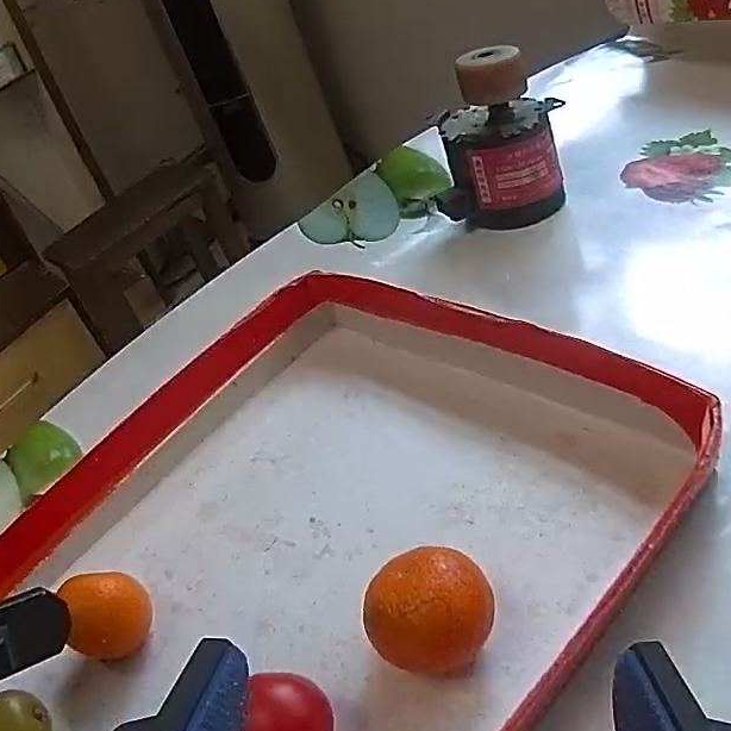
Would a ruler show the bigger orange at x=430, y=598 as wider than 8 centimeters?
=> no
The bigger orange at x=430, y=598 — depth, in cm?
=> 19.3
I'd like to know the distance between the red tomato at x=291, y=716 and the bigger orange at x=430, y=598. [cm]
=> 4.9
What's the z-distance of the big orange at x=112, y=613 from the camera, in cm?
=> 22.6
